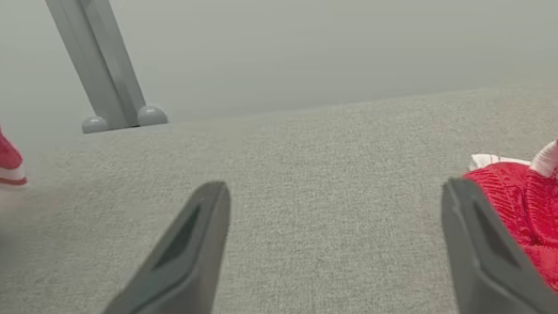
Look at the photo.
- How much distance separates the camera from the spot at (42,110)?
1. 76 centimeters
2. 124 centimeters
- 1
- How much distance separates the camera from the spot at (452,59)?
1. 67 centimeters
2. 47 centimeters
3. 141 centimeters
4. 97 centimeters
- 1
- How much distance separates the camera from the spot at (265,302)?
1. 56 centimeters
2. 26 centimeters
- 2
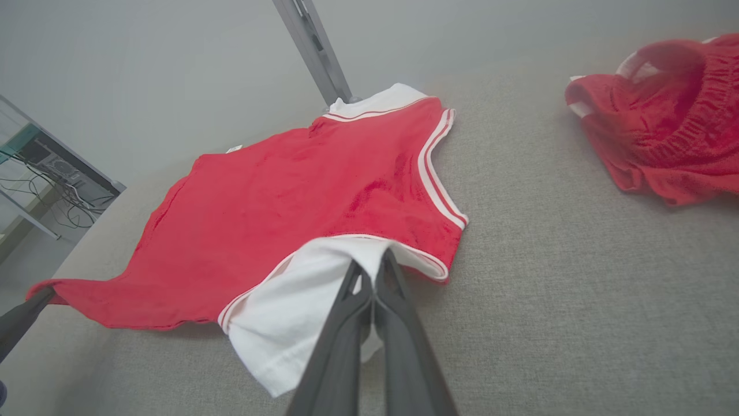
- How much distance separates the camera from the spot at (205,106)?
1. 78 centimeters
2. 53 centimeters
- 1
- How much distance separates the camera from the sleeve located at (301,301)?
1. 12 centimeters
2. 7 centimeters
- 1
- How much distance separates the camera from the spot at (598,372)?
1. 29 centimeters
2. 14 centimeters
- 2
